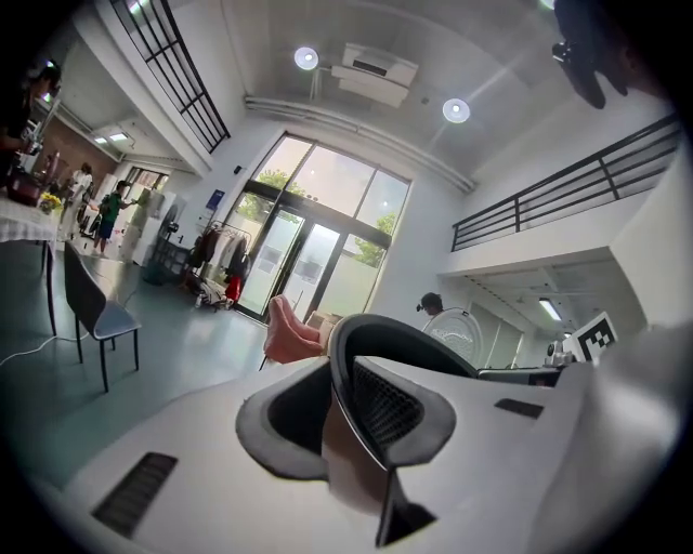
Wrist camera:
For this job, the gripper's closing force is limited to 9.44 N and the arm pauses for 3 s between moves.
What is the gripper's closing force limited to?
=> The gripper's closing force is limited to 9.44 N.
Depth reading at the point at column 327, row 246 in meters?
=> 3.21 m.
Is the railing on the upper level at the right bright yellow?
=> No, it's black.
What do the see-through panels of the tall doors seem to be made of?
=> Glass, by the look of it.
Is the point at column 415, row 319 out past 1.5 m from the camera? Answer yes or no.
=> Yes.
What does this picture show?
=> A fisheye view of a bright, high-ceilinged room with tall glass doors, chairs, a clothes rack and several people, with white and black gripper parts in the foreground.
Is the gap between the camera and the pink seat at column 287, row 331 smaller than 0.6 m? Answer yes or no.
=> No.
